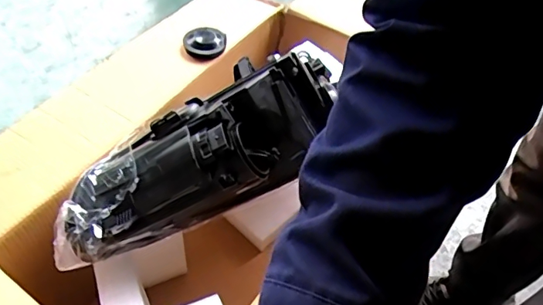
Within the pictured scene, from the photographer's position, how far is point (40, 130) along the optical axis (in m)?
0.762

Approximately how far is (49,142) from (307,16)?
1.873 feet

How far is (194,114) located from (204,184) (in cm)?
9.0

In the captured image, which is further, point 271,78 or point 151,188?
point 271,78

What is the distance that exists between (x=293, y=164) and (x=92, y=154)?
1.196ft

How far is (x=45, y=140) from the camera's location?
2.533ft

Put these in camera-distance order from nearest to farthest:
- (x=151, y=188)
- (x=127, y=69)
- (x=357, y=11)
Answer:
1. (x=151, y=188)
2. (x=127, y=69)
3. (x=357, y=11)

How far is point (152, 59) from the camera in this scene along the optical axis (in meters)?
0.934

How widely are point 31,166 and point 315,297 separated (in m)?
0.628

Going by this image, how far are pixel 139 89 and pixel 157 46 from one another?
89mm

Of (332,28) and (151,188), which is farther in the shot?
(332,28)

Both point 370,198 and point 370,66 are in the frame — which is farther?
point 370,66

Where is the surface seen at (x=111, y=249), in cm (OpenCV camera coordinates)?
(-20.2, 12.3, 61.6)

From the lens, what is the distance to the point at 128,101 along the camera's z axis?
93.7cm

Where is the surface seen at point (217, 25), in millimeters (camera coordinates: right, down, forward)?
(-120, -283, 1083)

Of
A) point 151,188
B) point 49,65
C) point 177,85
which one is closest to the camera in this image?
point 151,188

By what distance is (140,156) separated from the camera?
625 millimetres

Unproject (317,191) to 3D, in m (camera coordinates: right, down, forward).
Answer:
(0.026, 0.022, 0.275)

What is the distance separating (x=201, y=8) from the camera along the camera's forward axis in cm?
101.0

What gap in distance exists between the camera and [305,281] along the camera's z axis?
256mm

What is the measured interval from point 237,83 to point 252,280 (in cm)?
46.3

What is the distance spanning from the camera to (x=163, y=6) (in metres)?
1.669

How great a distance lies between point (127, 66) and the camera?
2.912 feet
